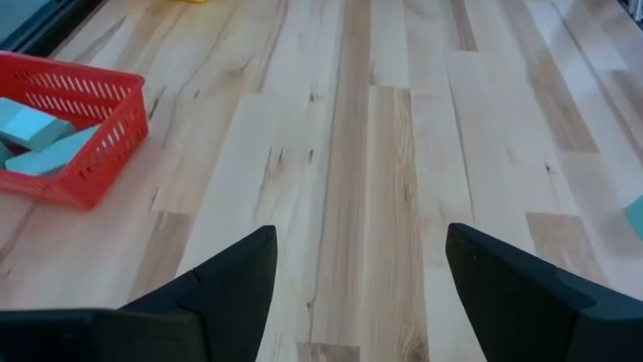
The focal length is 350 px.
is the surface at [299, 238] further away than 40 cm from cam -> No
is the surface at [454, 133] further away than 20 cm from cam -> Yes
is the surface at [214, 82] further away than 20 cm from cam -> Yes
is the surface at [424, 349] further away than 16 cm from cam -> Yes
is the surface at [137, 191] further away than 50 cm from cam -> No
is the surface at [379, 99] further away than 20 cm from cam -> Yes
